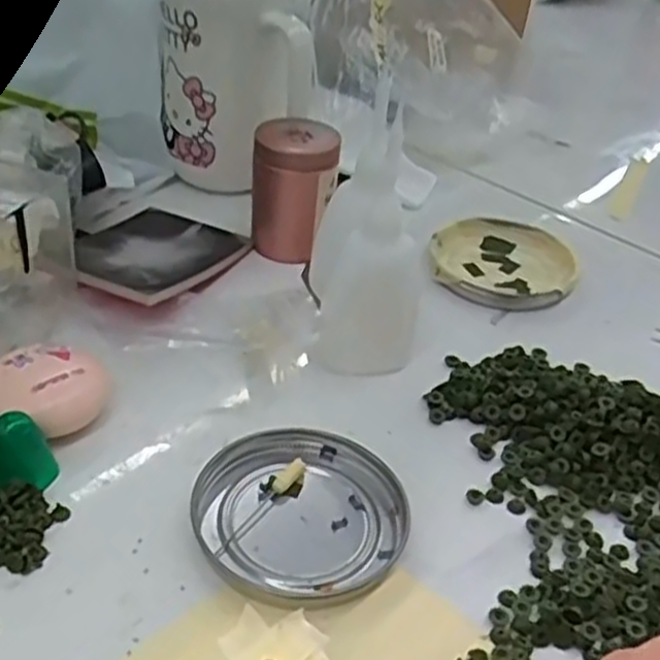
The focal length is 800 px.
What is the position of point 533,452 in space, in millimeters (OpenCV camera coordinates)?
(85, 51, 330)

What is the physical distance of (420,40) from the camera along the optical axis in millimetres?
569

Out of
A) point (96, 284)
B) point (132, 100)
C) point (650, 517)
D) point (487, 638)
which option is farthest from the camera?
point (132, 100)

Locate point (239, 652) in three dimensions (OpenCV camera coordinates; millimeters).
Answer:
(-25, 91, 216)

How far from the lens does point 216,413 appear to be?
1.111ft

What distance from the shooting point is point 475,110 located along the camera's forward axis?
0.580 m

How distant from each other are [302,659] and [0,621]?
0.352ft

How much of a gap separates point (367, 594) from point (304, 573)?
23 mm

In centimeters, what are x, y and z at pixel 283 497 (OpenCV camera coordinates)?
(-1.8, 6.5, 30.4)

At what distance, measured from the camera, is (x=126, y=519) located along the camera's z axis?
289mm

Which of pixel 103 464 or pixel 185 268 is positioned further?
pixel 185 268

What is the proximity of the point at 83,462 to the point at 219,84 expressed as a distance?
238 mm

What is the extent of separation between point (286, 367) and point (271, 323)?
2.5 cm

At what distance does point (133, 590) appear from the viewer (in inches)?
10.48

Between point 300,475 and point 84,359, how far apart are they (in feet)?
0.337

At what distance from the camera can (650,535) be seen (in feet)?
1.001

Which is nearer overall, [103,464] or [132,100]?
[103,464]

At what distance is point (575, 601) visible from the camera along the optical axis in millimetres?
274

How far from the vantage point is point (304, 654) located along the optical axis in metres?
0.217

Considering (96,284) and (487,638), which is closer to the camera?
(487,638)

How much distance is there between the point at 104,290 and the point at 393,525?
0.177 m

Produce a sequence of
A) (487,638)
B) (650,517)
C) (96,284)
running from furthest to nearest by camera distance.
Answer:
1. (96,284)
2. (650,517)
3. (487,638)

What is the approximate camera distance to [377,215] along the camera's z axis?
335mm
